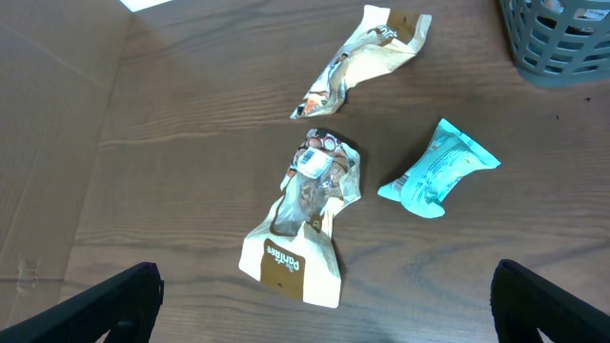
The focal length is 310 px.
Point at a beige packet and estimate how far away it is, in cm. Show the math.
Pixel: (289, 257)
Edges: (286, 294), (319, 129)
Apparent span = sqrt((319 - 286)^2 + (294 - 129)^2) = 168 px
True span: about 22.3 cm
Distance from the camera = focal length * true span / apparent span = 310 * 22.3 / 168 = 41.1 cm
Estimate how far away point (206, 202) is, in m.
0.492
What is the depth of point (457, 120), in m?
0.402
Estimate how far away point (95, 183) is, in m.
0.589
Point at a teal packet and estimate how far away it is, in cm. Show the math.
Pixel: (454, 156)
Edges: (409, 210), (472, 140)
Apparent span = sqrt((472 - 409)^2 + (210 - 140)^2) = 94 px
True span: about 11.4 cm
Distance from the camera = focal length * true span / apparent span = 310 * 11.4 / 94 = 37.6 cm
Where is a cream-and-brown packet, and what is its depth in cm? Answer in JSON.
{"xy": [384, 43], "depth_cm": 40.6}
